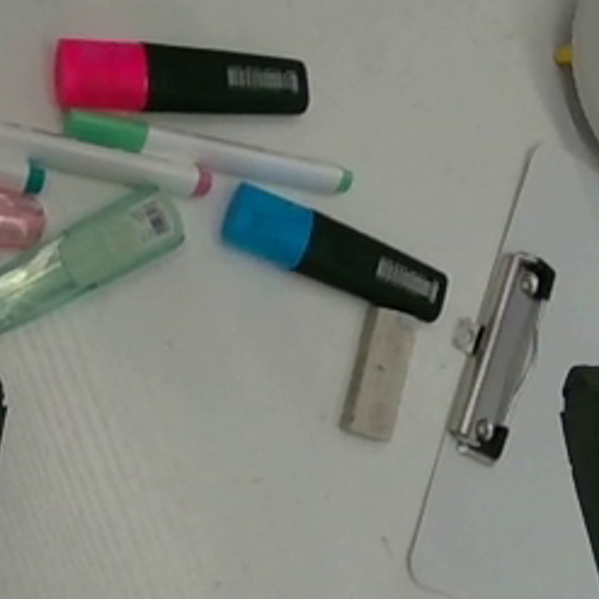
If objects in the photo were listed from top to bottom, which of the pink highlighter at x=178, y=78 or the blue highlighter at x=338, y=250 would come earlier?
the pink highlighter
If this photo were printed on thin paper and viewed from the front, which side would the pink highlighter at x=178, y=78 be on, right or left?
left
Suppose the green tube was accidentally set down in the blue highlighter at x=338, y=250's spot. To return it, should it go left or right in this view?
left
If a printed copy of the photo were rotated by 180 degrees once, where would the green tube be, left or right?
right
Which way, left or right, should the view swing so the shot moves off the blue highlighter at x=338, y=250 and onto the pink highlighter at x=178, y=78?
left
